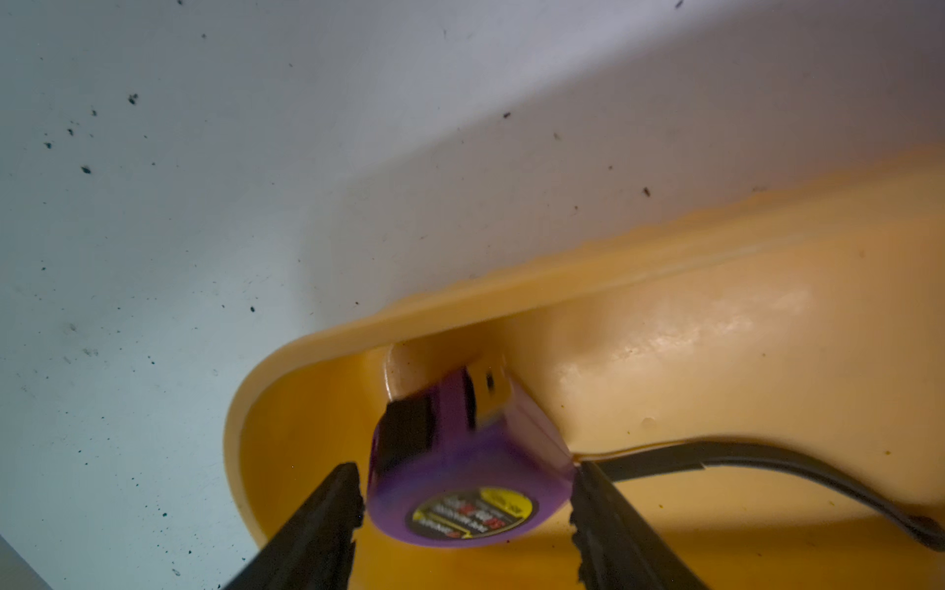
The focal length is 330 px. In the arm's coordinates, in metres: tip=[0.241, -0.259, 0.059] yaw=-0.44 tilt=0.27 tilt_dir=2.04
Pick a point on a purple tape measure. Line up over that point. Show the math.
Purple tape measure: pixel (460, 475)
Where the gripper would land: (468, 473)
Error right in the picture: about -0.003 m
Error up in the picture: about 0.000 m
Picture right, in the arm's axes = (cos(yaw), sin(yaw)) = (cos(-0.44), sin(-0.44)) = (0.905, -0.426)
Picture up, in the arm's axes = (-sin(yaw), cos(yaw)) = (0.426, 0.905)
Move = error right * picture right + error up * picture up = -0.003 * (0.905, -0.426) + 0.000 * (0.426, 0.905) = (-0.003, 0.001) m
Goal = tip + move = (0.241, -0.259) + (-0.003, 0.001) = (0.238, -0.258) m
Length of the move = sqrt((-0.003)^2 + 0.001^2) = 0.003 m
Lined up already (within 0.02 m)? 0.003 < 0.02, so yes
